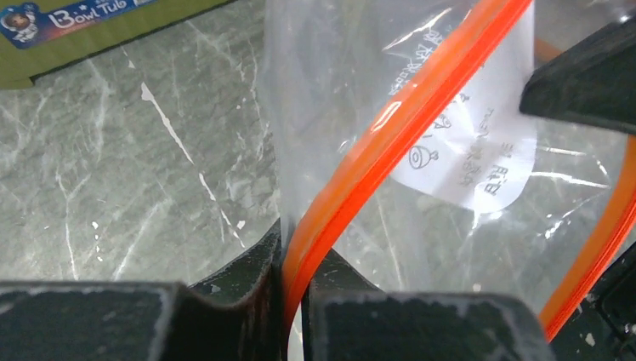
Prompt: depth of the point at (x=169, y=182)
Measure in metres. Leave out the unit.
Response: 0.34

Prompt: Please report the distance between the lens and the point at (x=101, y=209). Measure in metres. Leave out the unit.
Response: 0.33

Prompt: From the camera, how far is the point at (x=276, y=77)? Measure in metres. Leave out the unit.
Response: 0.40

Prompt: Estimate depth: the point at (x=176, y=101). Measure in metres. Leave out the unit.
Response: 0.37

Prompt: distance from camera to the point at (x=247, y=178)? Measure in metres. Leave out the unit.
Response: 0.36

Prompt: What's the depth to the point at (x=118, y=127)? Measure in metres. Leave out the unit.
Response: 0.35

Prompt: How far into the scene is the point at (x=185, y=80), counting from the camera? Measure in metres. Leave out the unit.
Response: 0.37

